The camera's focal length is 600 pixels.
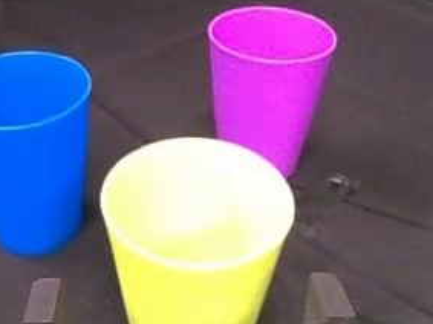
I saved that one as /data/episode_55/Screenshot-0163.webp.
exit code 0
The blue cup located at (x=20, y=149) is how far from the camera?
23.3 cm

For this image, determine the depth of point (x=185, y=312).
19.5 cm

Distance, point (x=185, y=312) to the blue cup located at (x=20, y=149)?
9.4 cm

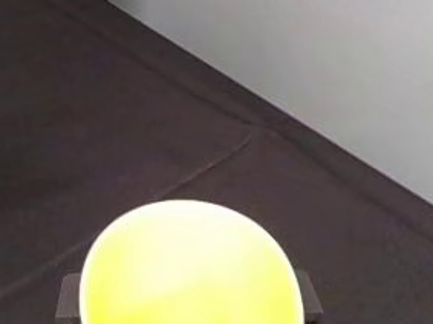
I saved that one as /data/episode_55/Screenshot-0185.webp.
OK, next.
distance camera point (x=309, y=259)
40.6 cm

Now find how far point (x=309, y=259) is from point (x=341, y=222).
4.6 cm

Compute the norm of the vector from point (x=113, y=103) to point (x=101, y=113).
1.9 cm

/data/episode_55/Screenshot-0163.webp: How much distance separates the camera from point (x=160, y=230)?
23.4 cm

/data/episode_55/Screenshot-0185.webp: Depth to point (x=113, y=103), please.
49.4 cm

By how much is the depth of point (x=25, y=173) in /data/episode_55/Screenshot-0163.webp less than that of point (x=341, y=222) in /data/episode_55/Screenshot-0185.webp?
19.4 cm

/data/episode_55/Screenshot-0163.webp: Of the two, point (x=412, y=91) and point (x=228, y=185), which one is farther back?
point (x=412, y=91)

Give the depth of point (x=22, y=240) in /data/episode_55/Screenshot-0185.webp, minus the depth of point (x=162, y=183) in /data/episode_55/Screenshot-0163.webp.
14.4 cm

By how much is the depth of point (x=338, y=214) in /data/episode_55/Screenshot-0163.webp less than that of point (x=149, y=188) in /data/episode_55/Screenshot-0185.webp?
10.4 cm

